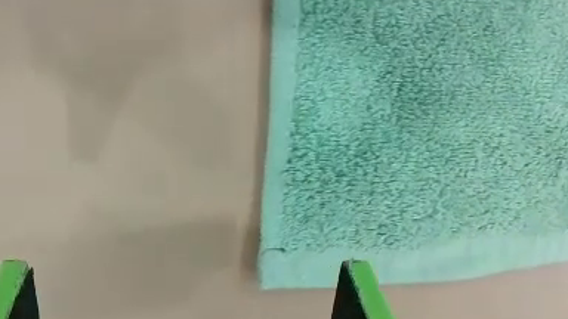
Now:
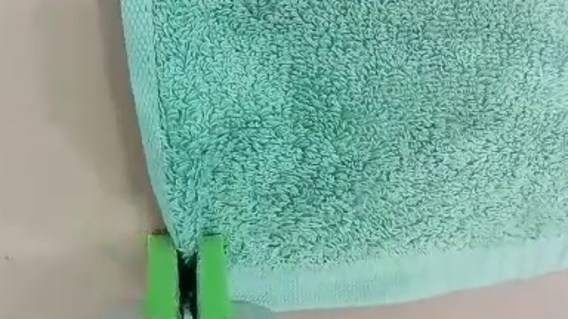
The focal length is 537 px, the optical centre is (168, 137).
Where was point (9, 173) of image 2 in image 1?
[155, 162]
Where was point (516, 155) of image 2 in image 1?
[560, 160]
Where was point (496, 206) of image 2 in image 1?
[543, 200]
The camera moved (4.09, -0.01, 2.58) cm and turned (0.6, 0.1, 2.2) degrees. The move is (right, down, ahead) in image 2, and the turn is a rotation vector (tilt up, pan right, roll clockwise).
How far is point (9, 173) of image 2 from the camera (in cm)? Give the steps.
Same point in image 1: (155, 162)
Lens distortion: small
Without the rotation = (155, 162) rotated by (-0.6, -0.1, -2.2) degrees = (155, 168)
Shift in x = 155 - 9 = 146 px
Pixels from centre = 155 - 168 = -13 px
Depth = (focal length * move right - pixels from centre * move ahead) / shift = (537 * 4.09 - (-13) * 2.58) / 146 = (2196.33 - (-33.54)) / 146 = 2229.87 / 146 = 15.3 cm
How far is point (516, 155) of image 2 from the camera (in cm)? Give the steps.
Same point in image 1: (560, 160)
Lens distortion: too large to triangulate
Estimated depth ~ 14.3 cm
